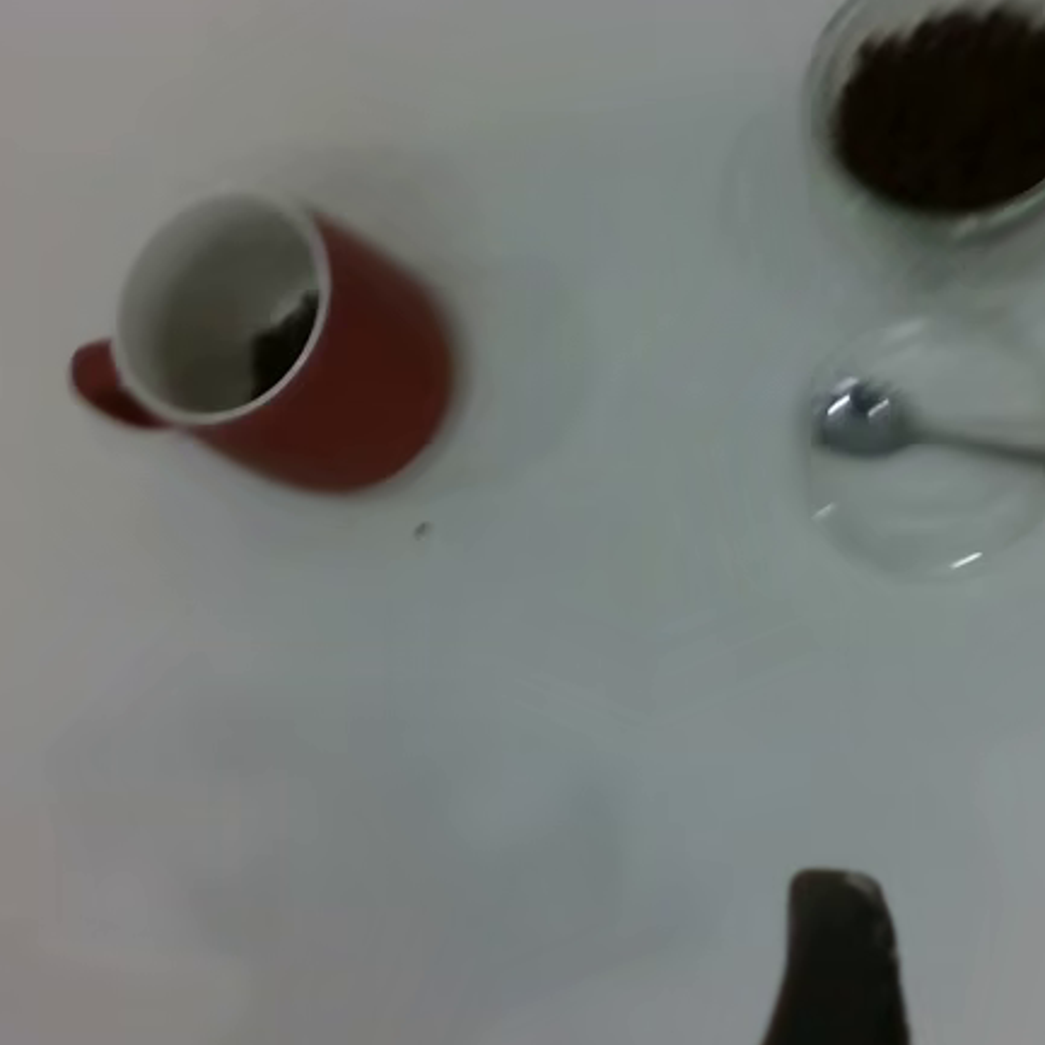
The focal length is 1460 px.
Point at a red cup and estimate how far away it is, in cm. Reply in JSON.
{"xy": [235, 264], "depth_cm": 49.9}
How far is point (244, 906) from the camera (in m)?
0.521
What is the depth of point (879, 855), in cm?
46.0
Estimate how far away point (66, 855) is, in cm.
54.5
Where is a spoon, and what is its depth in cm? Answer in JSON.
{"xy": [862, 421], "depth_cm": 48.5}
